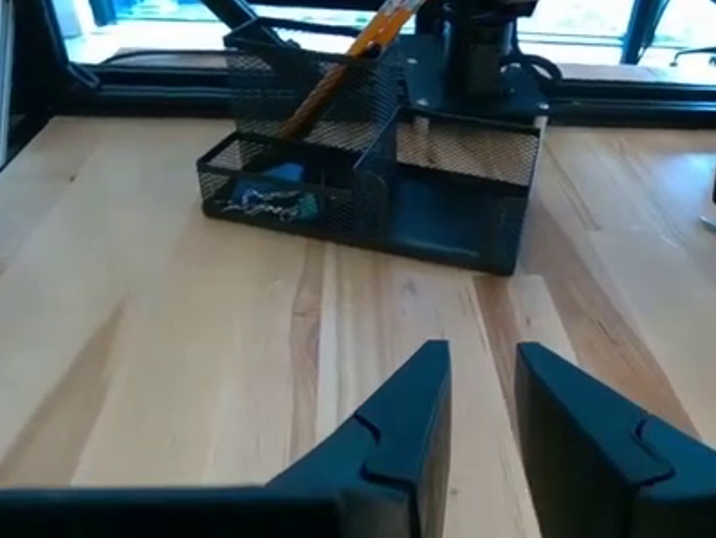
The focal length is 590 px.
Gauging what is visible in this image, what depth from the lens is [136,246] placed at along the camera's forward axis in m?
0.371

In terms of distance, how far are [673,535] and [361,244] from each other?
0.321 metres

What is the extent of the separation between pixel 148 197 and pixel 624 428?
394 mm

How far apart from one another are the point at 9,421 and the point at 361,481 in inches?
10.25

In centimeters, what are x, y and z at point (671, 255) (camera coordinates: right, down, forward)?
(20.6, -0.9, 36.1)

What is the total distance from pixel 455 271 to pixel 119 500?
1.051 feet

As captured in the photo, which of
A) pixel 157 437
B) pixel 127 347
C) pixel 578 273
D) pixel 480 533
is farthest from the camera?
pixel 578 273

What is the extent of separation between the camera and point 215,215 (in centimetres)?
39.3

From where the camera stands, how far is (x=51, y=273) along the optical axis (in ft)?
1.151

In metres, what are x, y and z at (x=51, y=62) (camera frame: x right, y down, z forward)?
(-0.238, -0.163, 0.492)

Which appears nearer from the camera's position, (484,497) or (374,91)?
(484,497)

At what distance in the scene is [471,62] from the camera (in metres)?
0.488

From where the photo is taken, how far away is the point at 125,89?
52.2 cm

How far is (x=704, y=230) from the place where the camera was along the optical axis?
38.4cm

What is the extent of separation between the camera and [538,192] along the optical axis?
1.389 feet

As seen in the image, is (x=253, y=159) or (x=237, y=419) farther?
(x=253, y=159)

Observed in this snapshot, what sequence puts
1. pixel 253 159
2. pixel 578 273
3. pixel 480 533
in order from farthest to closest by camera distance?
1. pixel 253 159
2. pixel 578 273
3. pixel 480 533

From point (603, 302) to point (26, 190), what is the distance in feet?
1.256

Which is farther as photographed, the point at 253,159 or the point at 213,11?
the point at 213,11

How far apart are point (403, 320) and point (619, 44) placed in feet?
9.476

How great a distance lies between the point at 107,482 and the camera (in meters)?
0.244

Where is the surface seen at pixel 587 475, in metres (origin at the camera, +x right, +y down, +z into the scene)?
(0.028, 0.025, 0.067)

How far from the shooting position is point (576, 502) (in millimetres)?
71
